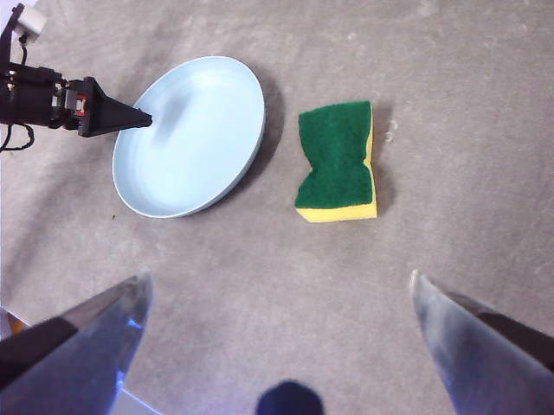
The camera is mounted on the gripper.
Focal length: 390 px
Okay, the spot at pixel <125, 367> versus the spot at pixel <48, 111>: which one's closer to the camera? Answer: The spot at pixel <125, 367>
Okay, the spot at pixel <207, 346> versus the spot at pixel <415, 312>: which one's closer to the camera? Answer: The spot at pixel <415, 312>
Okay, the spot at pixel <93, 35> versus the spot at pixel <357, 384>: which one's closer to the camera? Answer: The spot at pixel <357, 384>
